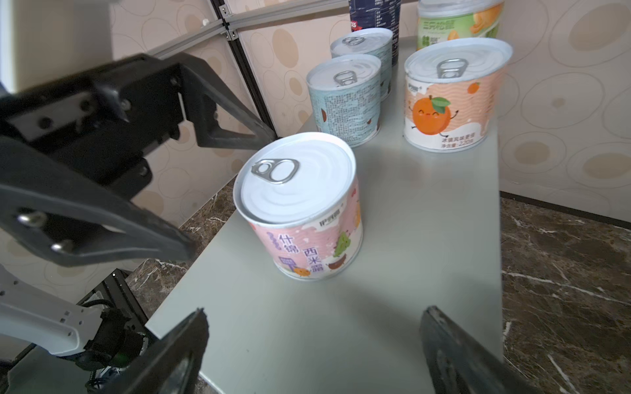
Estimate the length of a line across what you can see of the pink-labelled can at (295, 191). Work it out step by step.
Real size ≈ 9.4 cm
Edges: (289, 136), (305, 280)
Size in the image = sqrt((305 - 289)^2 + (280 - 136)^2) = 145 px
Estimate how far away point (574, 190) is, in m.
0.485
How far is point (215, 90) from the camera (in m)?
0.159
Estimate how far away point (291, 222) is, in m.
0.110
